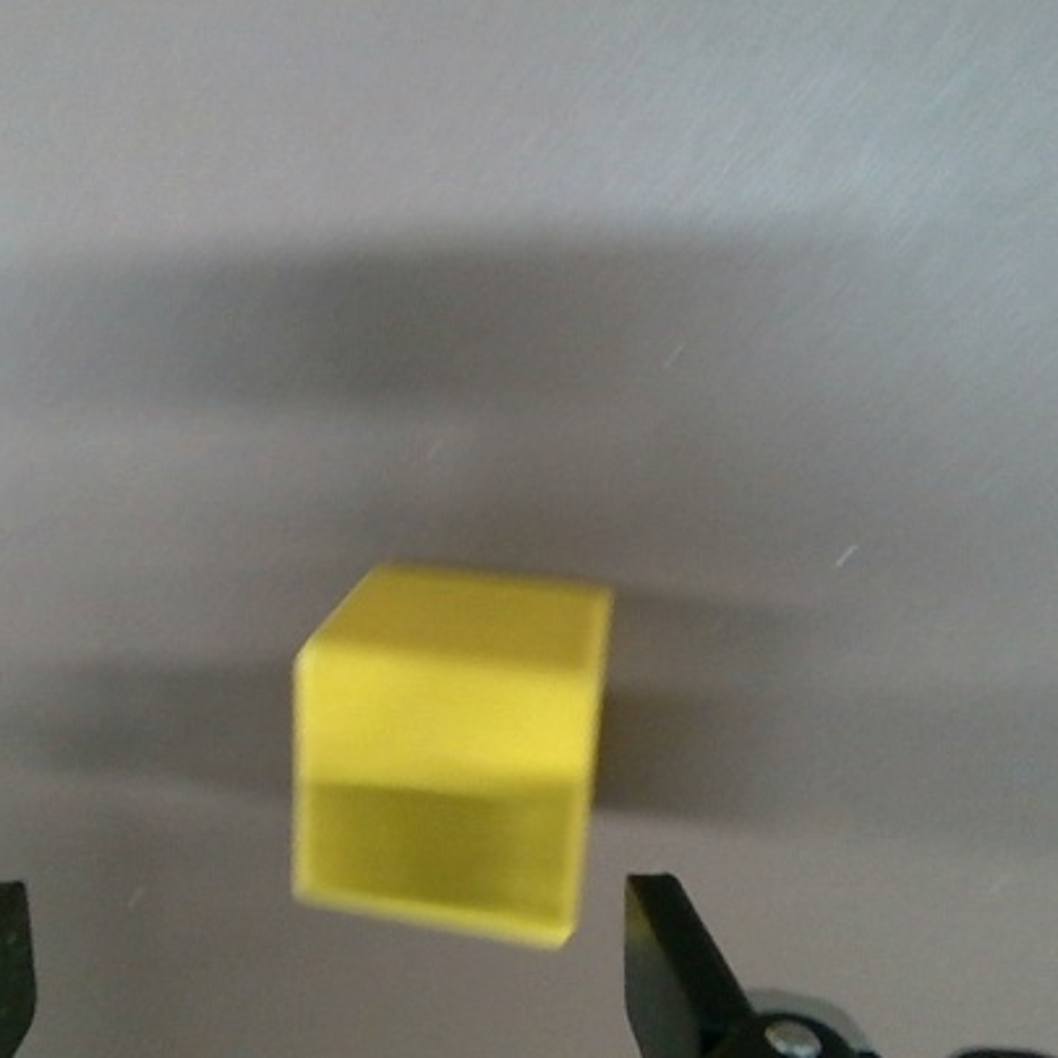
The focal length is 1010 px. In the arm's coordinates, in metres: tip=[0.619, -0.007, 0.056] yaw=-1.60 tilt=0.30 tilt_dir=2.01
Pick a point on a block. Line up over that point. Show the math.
Block: at (450, 758)
Going straight down, the gripper lands at: (361, 837)
Gap right in the picture ≈ 0.016 m
Gap up in the picture ≈ 0.017 m
Picture right, in the arm's axes = (cos(yaw), sin(yaw)) = (cos(-1.60), sin(-1.60)) = (-0.029, -1.000)
Picture up, in the arm's axes = (-sin(yaw), cos(yaw)) = (1.000, -0.029)
Move = gap right · picture right + gap up · picture up = 0.016 · (-0.029, -1.000) + 0.017 · (1.000, -0.029) = (0.017, -0.016) m
Goal = tip + move = (0.619, -0.007) + (0.017, -0.016) = (0.636, -0.023) m
Length of the move = √(0.017² + (-0.016)²) = 0.023 m
Lined up before moving (within 0.02 m)? 0.023 ≥ 0.02, so no
